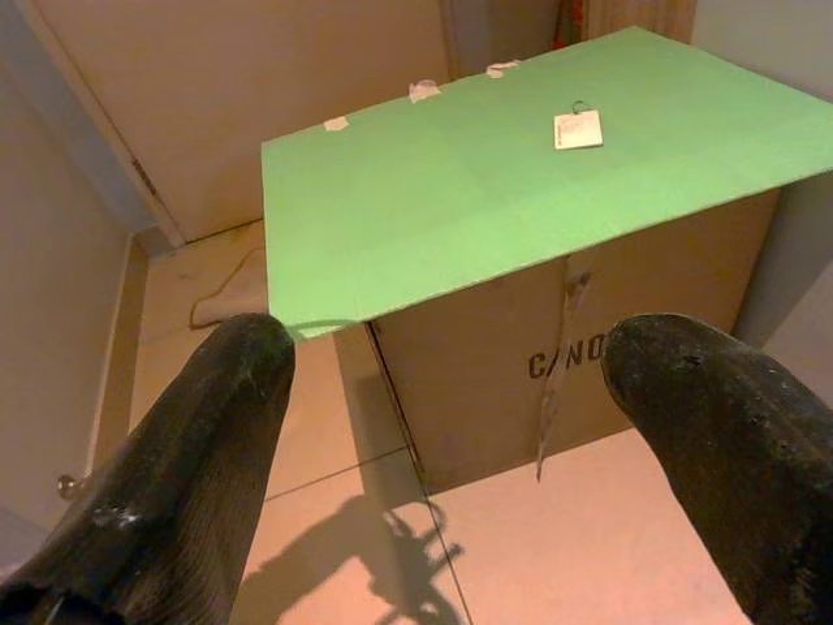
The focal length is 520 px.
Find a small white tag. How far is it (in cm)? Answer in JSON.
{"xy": [575, 128], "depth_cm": 60.5}
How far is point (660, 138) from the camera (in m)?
0.561
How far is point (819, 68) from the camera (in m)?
0.552
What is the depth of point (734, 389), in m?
0.070
